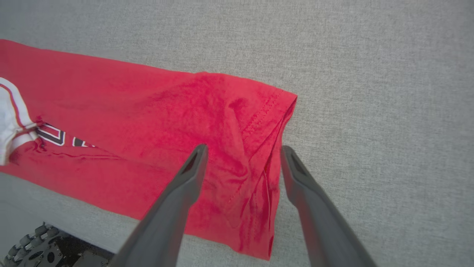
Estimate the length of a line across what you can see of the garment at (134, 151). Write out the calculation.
Physical size ≈ 15.3 cm
Endpoints: (124, 215), (148, 66)
Size in the image = √((148 - 124)² + (215 - 66)²) = 151 px
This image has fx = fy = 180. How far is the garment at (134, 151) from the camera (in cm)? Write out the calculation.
Depth = focal length · physical size / size in the image = 180 · 15.3 / 151 = 18.2 cm
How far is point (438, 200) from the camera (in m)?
0.130
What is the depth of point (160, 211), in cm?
6.3
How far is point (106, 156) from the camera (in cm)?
18.5
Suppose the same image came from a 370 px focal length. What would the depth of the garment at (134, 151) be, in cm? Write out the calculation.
Depth = focal length · physical size / size in the image = 370 · 15.3 / 151 = 37.5 cm
